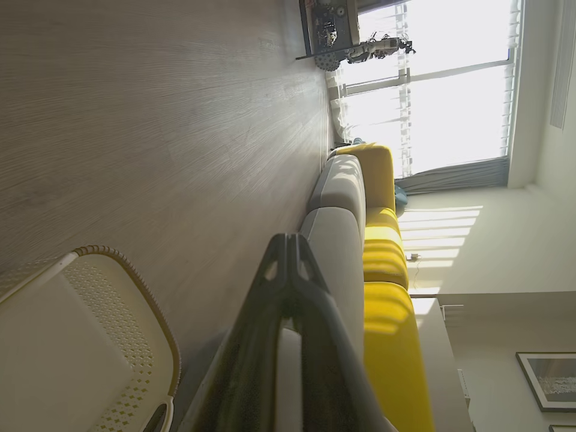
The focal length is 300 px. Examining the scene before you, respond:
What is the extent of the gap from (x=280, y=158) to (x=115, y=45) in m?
1.052

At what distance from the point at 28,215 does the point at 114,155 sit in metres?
0.201

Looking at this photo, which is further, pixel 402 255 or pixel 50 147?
pixel 402 255

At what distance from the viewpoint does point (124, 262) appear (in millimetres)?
410

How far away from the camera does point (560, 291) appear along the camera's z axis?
213.7 centimetres

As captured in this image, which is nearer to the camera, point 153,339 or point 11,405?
point 11,405

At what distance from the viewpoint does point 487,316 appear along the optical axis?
2318 mm

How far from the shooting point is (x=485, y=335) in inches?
87.12

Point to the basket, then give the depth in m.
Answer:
(112, 300), 0.445 m

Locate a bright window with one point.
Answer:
(442,90)

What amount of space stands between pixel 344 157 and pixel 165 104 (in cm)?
223.3

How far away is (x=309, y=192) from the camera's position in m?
2.177

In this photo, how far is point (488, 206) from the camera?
342.8cm

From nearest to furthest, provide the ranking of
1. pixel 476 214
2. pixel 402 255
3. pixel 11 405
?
1. pixel 11 405
2. pixel 402 255
3. pixel 476 214

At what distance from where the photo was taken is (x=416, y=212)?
3.548 metres

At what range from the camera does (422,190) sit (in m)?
4.001

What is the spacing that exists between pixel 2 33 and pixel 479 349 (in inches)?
110.54

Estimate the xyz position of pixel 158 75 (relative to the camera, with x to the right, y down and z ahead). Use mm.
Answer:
(-328, -355, 731)

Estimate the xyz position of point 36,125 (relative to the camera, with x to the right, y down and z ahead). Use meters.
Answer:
(-0.396, -0.142, 0.452)
